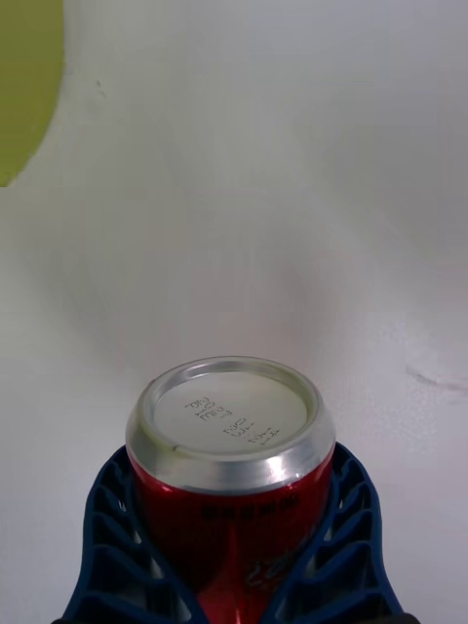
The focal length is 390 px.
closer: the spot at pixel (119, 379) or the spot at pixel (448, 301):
The spot at pixel (448, 301).
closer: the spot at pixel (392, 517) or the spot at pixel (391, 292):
The spot at pixel (391, 292).
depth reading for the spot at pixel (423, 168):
14.1 cm.
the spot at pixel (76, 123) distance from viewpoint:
16.0 cm.
